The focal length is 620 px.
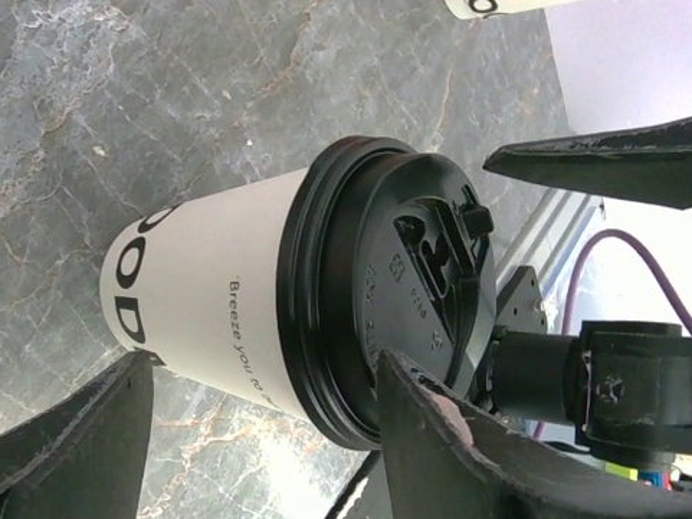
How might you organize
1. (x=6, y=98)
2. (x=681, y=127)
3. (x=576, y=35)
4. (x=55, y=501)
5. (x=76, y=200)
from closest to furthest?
(x=55, y=501) < (x=681, y=127) < (x=6, y=98) < (x=76, y=200) < (x=576, y=35)

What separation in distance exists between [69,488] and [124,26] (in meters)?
0.21

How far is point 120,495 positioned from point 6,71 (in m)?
0.16

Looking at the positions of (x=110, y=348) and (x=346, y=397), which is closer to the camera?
(x=346, y=397)

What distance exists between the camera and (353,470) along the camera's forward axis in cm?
35.5

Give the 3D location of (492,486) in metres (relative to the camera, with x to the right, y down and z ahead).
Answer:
(0.017, 0.027, 0.074)

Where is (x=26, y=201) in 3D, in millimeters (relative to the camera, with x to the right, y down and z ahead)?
(-112, -20, 207)

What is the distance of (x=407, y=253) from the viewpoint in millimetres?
174

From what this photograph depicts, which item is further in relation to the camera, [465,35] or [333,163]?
[465,35]

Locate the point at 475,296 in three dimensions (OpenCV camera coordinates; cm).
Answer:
(3.9, 1.2, 19.7)

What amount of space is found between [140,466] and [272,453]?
186 mm

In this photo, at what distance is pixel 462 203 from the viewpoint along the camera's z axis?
0.626ft

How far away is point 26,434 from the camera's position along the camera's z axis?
0.09 meters

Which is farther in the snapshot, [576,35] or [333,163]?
[576,35]

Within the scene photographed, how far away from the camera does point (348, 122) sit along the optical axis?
0.35m

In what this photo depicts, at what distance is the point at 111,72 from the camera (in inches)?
9.23

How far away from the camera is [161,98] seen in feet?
0.83

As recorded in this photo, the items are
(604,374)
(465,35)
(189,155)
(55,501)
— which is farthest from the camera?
(465,35)

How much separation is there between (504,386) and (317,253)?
0.33m

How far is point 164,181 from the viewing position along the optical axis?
0.832 ft

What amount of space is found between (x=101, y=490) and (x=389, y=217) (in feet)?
0.32

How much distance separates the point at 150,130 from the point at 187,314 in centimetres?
10.2

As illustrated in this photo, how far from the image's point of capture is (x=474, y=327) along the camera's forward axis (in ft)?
0.65
